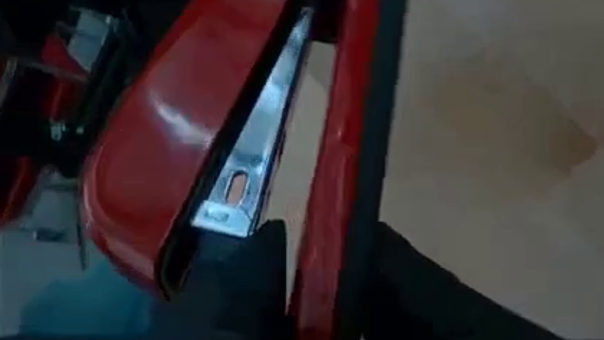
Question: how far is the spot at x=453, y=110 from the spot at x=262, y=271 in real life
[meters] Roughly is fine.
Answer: Approx. 0.19 meters

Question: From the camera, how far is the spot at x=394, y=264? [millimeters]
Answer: Approx. 83 millimeters

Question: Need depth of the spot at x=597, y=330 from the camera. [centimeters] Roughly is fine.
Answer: Approx. 18 centimeters

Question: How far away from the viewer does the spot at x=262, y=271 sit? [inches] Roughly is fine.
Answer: Approx. 3 inches

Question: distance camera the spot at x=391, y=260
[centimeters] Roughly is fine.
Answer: Approx. 8 centimeters

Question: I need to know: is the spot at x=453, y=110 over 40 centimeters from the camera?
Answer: Nope

